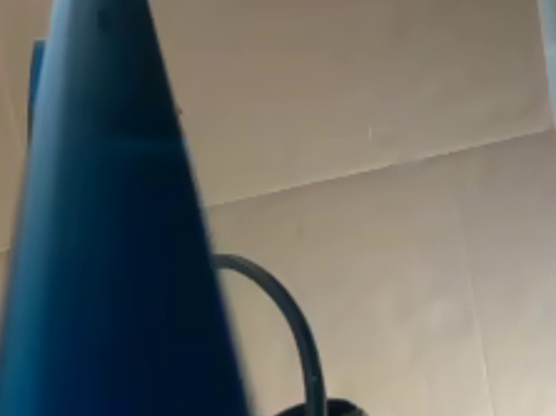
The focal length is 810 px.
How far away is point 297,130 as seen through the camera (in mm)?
979

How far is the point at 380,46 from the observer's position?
972mm

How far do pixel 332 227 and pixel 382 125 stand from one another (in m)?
0.131

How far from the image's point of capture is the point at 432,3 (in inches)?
38.10

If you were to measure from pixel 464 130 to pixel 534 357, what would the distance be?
28.8 cm

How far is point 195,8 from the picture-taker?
94.5 centimetres

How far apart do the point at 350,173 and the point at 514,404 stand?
1.144ft

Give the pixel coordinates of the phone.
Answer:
(115, 300)

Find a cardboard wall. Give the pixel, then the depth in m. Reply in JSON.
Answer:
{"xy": [340, 98], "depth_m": 0.978}

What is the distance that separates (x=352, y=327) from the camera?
3.349ft

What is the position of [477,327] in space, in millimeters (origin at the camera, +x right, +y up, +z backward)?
(230, -145, -1037)

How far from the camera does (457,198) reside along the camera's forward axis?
1010 mm

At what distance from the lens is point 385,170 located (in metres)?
0.997

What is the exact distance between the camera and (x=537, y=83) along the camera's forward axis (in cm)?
99.3

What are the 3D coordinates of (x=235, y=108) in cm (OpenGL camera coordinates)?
(-5.3, 11.6, -96.7)
